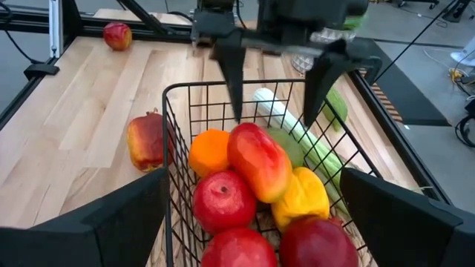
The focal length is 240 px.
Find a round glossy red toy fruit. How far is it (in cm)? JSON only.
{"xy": [317, 245], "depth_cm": 24.3}
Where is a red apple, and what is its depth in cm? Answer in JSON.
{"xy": [117, 33], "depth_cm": 56.4}
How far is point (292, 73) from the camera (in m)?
0.620
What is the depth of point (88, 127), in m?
0.422
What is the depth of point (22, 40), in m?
0.605
